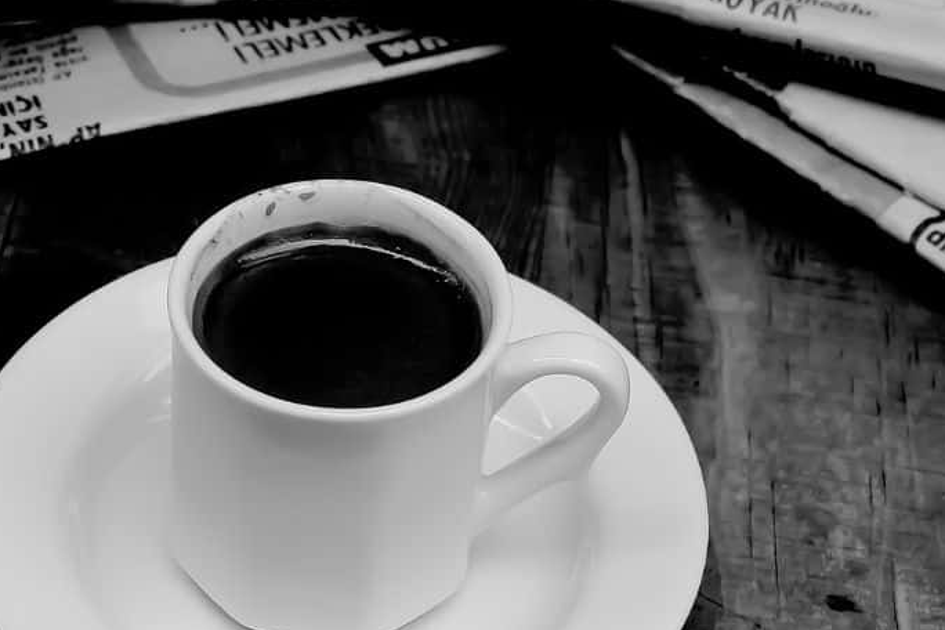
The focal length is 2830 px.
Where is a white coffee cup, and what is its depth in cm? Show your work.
Position in the image: (357, 466)
Edge pixels: (209, 594), (506, 275)
Span in pixels = sqrt((506 - 209)**2 + (594 - 275)**2) = 436 px
Actual span ~ 6.9 cm
Depth = focal length * actual span / span in pixels = 2830 * 6.9 / 436 = 44.8 cm
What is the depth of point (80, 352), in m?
0.490
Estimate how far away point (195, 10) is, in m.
0.584
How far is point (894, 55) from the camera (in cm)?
56.2
